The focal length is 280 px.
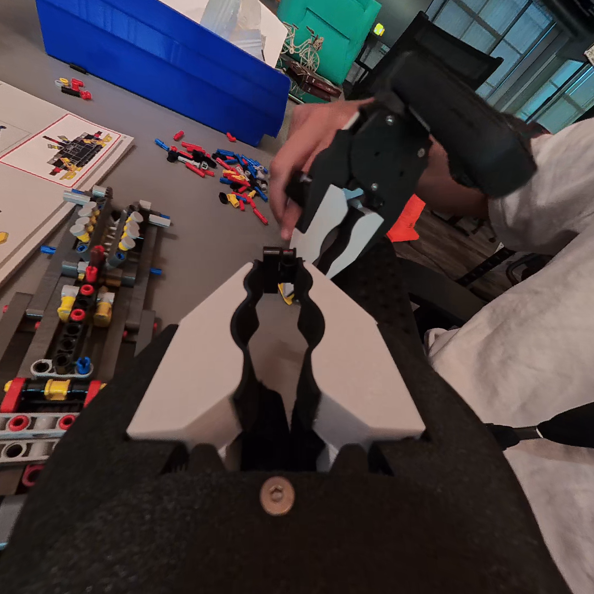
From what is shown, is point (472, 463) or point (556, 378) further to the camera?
point (556, 378)

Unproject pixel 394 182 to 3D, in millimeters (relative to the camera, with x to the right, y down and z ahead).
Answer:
(73, -87, 221)

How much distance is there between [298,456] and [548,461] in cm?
19.2

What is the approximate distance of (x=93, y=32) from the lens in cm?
30.3

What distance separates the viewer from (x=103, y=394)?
2.74 inches

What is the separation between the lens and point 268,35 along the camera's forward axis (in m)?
0.456

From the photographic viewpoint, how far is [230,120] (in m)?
0.396

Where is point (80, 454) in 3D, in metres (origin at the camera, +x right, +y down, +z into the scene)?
(-0.045, 0.033, 0.057)

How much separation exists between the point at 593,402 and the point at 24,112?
52.1 cm

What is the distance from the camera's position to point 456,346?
305mm

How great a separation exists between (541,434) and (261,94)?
1.497 feet

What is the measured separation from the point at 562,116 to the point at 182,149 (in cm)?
689.5

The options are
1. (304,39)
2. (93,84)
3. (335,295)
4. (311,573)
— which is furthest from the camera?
(304,39)

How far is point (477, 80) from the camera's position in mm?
974

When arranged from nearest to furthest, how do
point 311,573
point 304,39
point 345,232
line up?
point 311,573
point 345,232
point 304,39

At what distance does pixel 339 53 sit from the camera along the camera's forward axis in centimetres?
107.6

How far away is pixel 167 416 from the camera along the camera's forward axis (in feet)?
0.213

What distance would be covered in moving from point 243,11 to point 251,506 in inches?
20.04

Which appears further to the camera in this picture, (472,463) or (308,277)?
(308,277)

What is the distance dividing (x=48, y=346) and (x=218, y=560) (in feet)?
0.507

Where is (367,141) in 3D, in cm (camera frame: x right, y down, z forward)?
(4.6, -10.3, 19.3)

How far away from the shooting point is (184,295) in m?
0.213

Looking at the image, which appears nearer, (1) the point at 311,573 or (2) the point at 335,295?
(1) the point at 311,573
